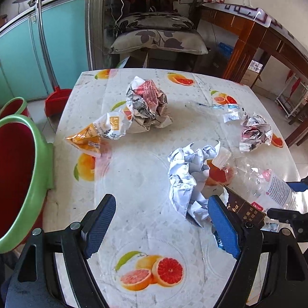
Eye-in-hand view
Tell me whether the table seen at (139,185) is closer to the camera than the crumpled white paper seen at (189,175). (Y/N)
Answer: N.
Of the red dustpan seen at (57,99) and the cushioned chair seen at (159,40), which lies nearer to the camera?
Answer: The cushioned chair.
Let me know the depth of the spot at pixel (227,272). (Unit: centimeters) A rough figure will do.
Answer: 13 centimeters.
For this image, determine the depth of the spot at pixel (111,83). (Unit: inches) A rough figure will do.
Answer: 11 inches.
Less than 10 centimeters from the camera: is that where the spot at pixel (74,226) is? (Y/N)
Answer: Y.
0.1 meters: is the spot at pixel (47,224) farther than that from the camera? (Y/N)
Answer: Y.
